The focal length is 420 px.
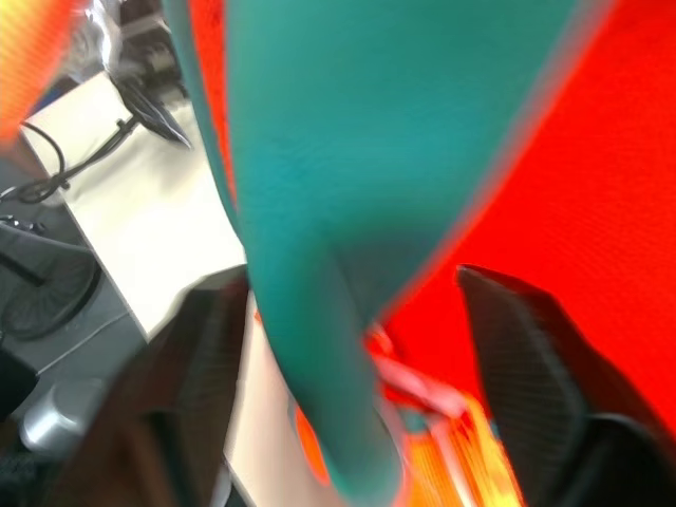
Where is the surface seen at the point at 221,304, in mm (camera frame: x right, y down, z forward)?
(-20, 9, 73)

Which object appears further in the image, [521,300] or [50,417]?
[50,417]

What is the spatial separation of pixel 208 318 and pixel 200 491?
1.08 inches

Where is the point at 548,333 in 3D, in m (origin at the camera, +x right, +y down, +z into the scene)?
(0.035, 0.013, 0.066)

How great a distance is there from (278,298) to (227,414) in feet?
0.077

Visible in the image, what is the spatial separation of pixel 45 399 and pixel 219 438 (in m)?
0.430

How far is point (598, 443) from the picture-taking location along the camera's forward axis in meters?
0.058

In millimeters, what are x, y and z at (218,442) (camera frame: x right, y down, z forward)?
(-20, 33, 72)

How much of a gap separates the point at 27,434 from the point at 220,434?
1.446 ft

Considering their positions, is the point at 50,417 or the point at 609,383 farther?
the point at 50,417

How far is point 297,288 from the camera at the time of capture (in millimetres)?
82

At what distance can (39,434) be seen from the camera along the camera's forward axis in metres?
0.386

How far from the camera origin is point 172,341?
0.066 m

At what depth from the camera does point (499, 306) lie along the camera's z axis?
0.080m

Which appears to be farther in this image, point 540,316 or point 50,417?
point 50,417

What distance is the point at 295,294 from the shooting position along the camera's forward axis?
0.270ft

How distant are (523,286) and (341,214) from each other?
0.125ft

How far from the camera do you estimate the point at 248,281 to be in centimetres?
8.1

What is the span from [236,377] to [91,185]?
42.5cm

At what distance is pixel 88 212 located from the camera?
15.78 inches

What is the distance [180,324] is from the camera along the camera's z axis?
7.0 centimetres
